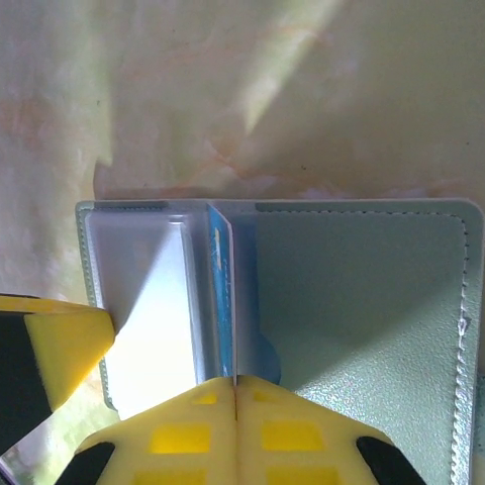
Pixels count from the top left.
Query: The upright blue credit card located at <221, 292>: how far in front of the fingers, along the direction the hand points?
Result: About 1.6 inches
